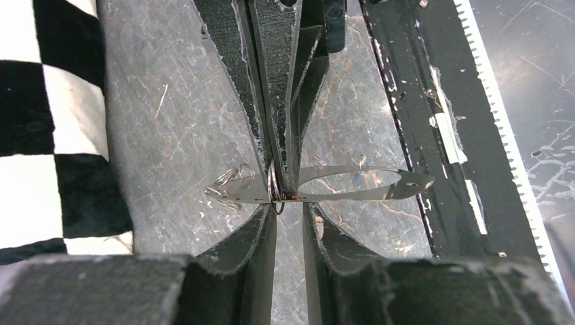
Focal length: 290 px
Q: Say the depth of the surface at 432,225.
A: It's roughly 39.5 cm from the lens.
Q: Given the surface at 451,223 and the surface at 192,103, return the one farther from the camera.
A: The surface at 192,103 is deeper.
Q: distance camera the surface at 379,303
A: It's 3.4 cm away.
Q: Is the surface at 215,260 nearer the camera than the surface at 440,28 is?
A: yes
Q: So how far away from us is the surface at 416,208 in this picture?
A: Estimated at 40.4 cm.
